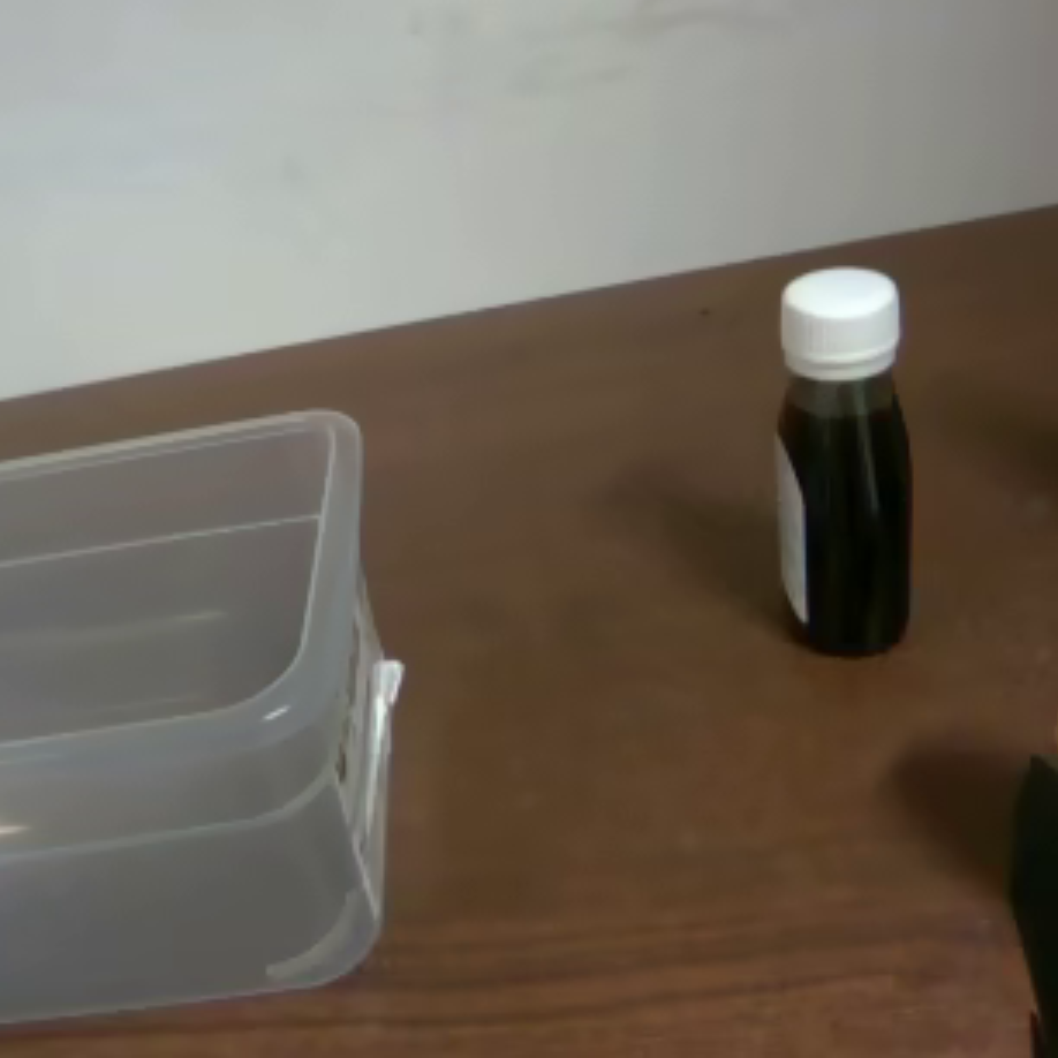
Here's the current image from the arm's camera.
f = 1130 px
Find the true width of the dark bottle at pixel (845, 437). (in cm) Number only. 3.4
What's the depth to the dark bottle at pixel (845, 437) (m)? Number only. 0.306
